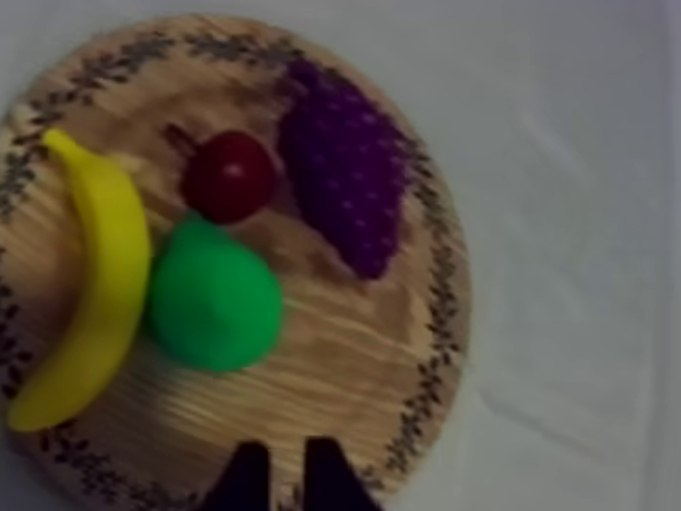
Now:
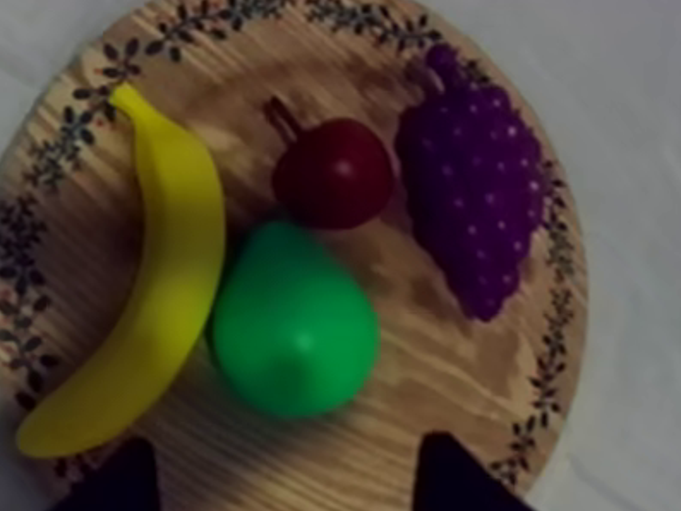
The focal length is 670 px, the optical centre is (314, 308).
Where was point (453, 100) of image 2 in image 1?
[316, 102]
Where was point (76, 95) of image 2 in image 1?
[14, 142]
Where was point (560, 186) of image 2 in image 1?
[424, 160]
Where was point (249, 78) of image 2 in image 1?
[149, 110]
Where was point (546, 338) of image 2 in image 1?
[434, 289]
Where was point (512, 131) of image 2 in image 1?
[369, 118]
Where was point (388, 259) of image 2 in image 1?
[285, 241]
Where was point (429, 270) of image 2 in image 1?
[322, 246]
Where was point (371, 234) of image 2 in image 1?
[267, 222]
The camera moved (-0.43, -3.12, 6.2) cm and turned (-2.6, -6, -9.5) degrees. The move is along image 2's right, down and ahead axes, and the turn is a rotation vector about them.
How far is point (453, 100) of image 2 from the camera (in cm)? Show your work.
Same point in image 1: (316, 102)
Lens distortion: too large to triangulate
Depth by eye ≈ 28.6 cm
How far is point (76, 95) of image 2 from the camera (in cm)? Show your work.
Same point in image 1: (14, 142)
Lens distortion: too large to triangulate
Depth by eye ≈ 24.9 cm
